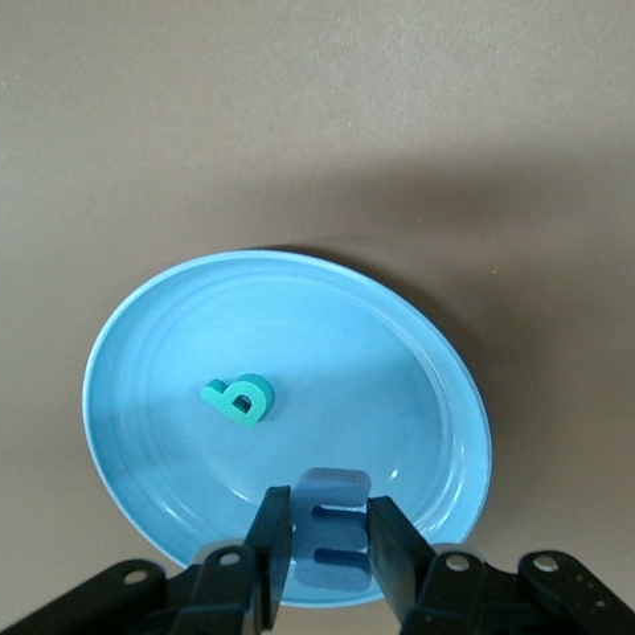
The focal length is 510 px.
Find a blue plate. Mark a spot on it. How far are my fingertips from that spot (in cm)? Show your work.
Where the fingertips would meet: at (333, 517), depth ≈ 16.4 cm
Blue plate: at (377, 397), depth ≈ 24.7 cm
Forward = object depth - fingertip depth = 24.7 - 16.4 = 8.3 cm
Right of the fingertips ≈ 1.6 cm
Down from the fingertips ≈ -2.7 cm
Distance = sqrt(forward^2 + right^2 + down^2) = sqrt(8.3^2 + 1.6^2 + (-2.7)^2) = 8.9 cm
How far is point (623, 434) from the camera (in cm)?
24.5
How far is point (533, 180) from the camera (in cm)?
20.9
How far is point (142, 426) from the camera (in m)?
0.263
